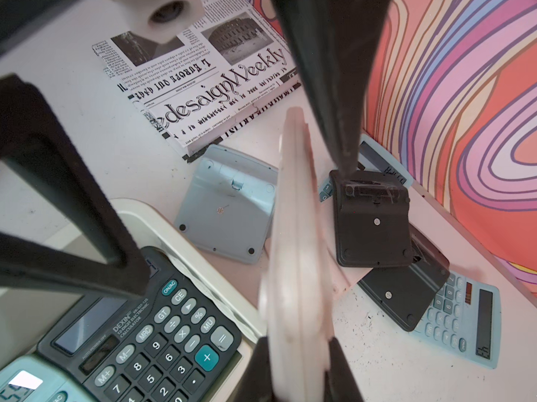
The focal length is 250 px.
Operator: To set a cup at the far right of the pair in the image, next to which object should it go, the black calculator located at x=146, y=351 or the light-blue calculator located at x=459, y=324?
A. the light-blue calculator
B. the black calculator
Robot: A. the light-blue calculator
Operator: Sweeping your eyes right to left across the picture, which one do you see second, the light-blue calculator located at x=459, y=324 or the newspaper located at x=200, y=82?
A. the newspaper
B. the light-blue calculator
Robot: A. the newspaper
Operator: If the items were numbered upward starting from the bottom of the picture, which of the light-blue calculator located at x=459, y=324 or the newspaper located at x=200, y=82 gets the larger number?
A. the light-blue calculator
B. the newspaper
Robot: B. the newspaper
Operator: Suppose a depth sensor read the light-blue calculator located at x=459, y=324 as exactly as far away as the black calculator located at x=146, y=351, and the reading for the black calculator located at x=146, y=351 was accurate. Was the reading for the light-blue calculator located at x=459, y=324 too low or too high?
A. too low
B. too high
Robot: A. too low
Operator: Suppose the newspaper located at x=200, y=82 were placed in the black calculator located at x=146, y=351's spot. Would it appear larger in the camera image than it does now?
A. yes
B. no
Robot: A. yes
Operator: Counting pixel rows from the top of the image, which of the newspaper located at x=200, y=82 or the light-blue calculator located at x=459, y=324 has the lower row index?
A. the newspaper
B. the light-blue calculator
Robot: A. the newspaper
